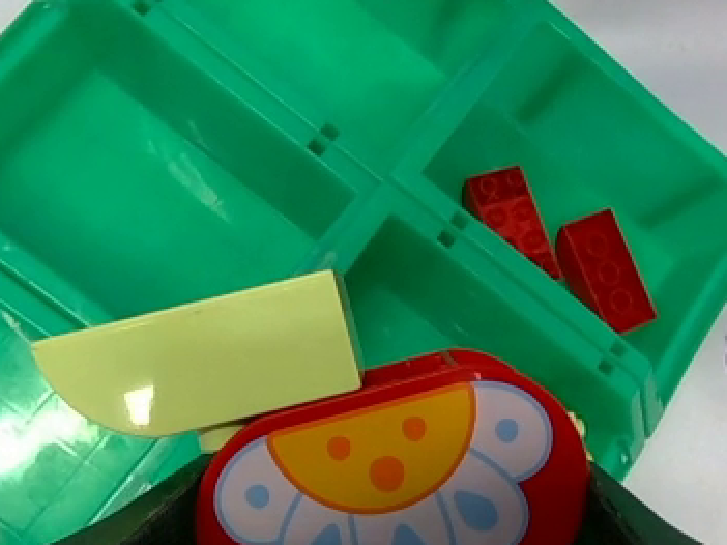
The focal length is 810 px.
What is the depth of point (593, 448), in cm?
39.4
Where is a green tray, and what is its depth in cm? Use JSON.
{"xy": [214, 115], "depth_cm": 35.3}
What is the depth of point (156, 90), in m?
0.369
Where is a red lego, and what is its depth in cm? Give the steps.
Location: (595, 260)
Edges: (578, 219), (626, 331)
Size in pixels = √((626 - 578)² + (331 - 219)²) = 122 px
Actual size ≈ 6.4 cm
Depth = focal length · actual size / size in pixels = 810 · 6.4 / 122 = 42.5 cm
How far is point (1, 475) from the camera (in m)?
0.353
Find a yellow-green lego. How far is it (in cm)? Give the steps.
Location: (214, 363)
Edges: (64, 401), (350, 330)
Size in pixels = √((350 - 64)² + (401 - 330)²) = 295 px
Actual size ≈ 4.5 cm
Depth = focal length · actual size / size in pixels = 810 · 4.5 / 295 = 12.4 cm
